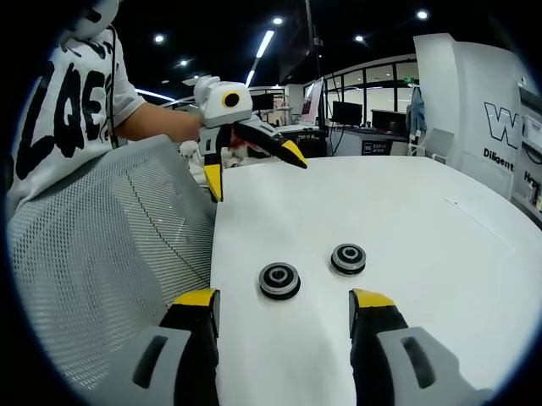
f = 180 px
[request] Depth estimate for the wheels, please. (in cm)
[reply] 17.6 cm
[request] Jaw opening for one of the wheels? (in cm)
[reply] 4.4 cm
